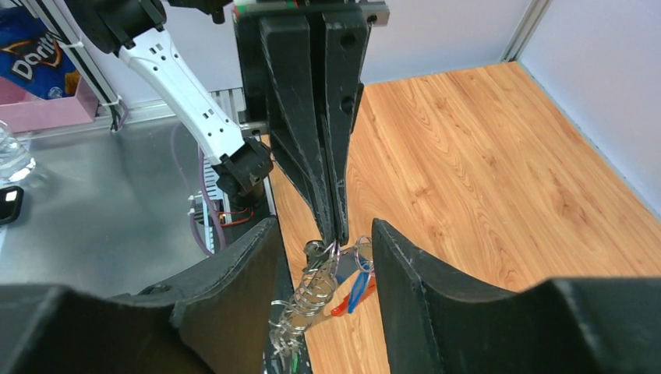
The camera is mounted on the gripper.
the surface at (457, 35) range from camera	83.2 centimetres
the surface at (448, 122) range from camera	76.3 centimetres
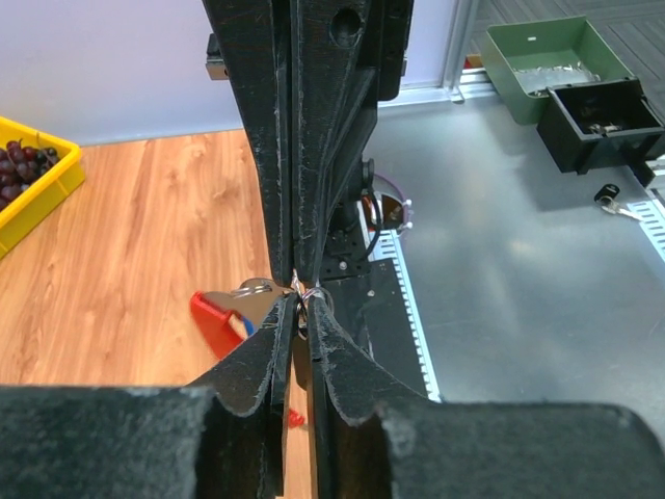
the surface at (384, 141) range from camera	76.9 centimetres
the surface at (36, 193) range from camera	63.1 centimetres
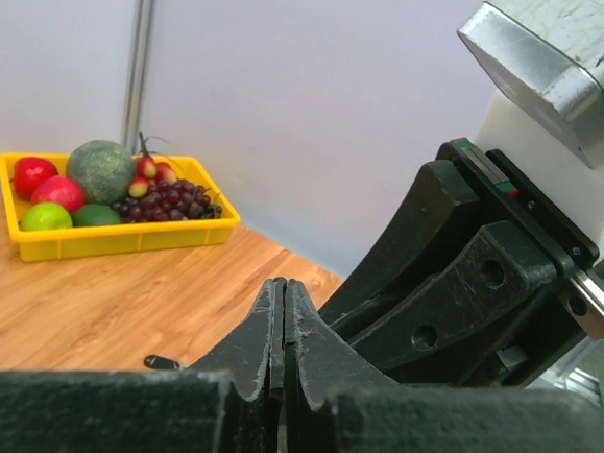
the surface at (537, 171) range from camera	14.5 centimetres
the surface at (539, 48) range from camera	10.5 centimetres
